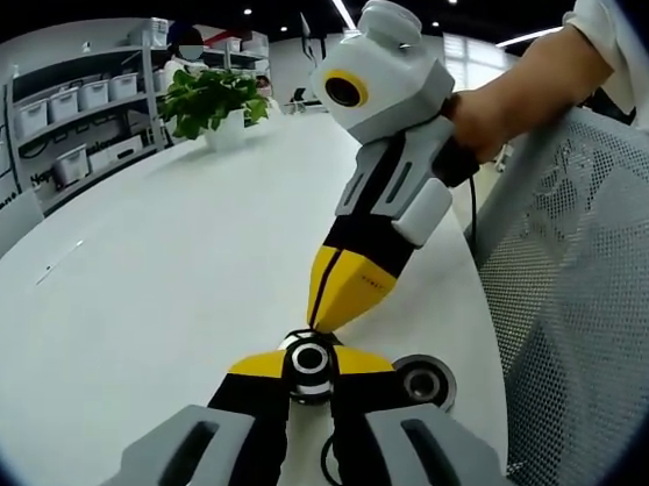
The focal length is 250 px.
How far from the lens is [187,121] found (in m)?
0.614

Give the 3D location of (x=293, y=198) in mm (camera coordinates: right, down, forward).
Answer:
(-43, -63, 341)

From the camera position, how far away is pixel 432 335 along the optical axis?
0.149 meters

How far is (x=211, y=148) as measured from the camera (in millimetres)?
728

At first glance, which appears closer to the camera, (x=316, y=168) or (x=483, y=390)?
(x=483, y=390)

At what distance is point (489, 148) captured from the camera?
0.452 feet

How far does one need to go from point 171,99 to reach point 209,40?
3796 millimetres

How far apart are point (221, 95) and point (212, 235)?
56.9 centimetres

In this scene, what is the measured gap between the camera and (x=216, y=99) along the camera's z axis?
1.963 feet

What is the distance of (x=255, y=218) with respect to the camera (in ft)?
0.983

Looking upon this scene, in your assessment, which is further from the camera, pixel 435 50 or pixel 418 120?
pixel 435 50

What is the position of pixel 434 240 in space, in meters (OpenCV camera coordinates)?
(0.116, -0.003, 0.243)

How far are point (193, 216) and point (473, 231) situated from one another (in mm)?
359

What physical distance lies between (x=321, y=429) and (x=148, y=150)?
2.585m

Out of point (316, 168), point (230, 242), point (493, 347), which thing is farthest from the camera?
point (316, 168)

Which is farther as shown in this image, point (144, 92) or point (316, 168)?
point (144, 92)

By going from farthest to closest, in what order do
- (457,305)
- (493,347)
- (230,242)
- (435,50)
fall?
(435,50) → (230,242) → (457,305) → (493,347)

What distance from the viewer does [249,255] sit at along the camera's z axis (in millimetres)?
234

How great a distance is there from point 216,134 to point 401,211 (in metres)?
0.755

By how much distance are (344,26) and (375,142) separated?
20.033 feet

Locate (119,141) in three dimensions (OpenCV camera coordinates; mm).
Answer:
(-2287, -1124, 1849)

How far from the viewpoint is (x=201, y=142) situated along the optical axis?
959mm

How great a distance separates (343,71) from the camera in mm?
113
